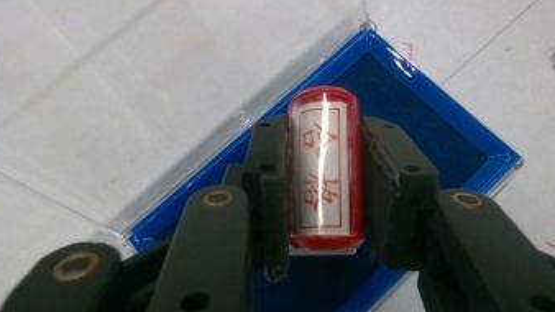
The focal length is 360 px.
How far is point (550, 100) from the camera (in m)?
0.156
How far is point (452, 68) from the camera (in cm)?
16.4
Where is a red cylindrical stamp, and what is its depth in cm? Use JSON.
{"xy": [324, 163], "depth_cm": 10.2}
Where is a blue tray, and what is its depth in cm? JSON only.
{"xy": [312, 306], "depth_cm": 12.9}
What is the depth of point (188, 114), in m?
0.167
